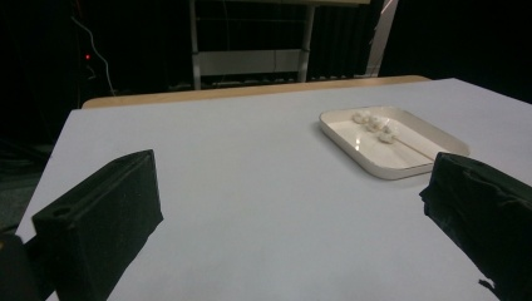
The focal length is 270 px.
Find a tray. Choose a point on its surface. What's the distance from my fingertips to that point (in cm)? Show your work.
Where the fingertips would meet: at (289, 168), depth ≈ 11.4 cm
Tray: at (402, 159), depth ≈ 33.1 cm
Forward = object depth - fingertip depth = 33.1 - 11.4 = 21.7 cm
Right of the fingertips ≈ 15.6 cm
Down from the fingertips ≈ 0.4 cm
Total distance = √(forward² + right² + down²) = √(21.7² + 15.6² + 0.4²) = 26.7 cm
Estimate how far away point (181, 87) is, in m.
1.94
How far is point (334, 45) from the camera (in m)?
2.40
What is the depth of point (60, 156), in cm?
29.8
